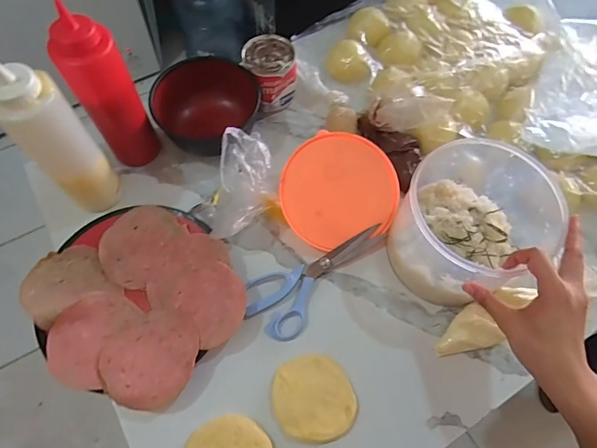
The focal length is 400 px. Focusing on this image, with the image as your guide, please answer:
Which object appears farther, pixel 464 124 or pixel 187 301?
pixel 464 124

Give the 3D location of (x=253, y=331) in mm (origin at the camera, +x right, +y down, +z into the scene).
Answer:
(-53, 126, 473)

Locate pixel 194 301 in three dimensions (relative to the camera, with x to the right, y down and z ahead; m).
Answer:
(-0.121, 0.091, 0.469)

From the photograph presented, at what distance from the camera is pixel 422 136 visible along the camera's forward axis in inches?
21.78

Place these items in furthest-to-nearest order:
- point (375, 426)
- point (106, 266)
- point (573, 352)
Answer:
1. point (106, 266)
2. point (375, 426)
3. point (573, 352)

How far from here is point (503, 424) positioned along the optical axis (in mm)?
1229

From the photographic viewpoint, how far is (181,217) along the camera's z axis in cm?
50.4

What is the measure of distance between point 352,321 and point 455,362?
0.126 metres

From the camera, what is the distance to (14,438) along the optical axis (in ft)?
3.789

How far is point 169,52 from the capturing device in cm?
168.9

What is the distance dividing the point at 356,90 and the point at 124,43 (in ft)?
4.282

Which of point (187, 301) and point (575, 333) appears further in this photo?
point (187, 301)

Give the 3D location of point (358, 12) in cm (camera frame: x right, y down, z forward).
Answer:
(9.9, -34.7, 66.1)

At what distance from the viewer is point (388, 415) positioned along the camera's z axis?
1.452ft

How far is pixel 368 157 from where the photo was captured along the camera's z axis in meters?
0.511

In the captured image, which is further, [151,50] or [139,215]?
[151,50]

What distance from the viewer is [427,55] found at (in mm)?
612

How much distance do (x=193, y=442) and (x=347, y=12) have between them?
667 millimetres

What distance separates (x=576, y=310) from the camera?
34.0 cm

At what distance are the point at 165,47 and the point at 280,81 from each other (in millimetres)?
1340

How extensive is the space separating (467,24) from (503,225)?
0.358 m

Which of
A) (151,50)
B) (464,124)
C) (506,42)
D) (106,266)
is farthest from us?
(151,50)

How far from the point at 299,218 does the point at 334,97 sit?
0.650ft
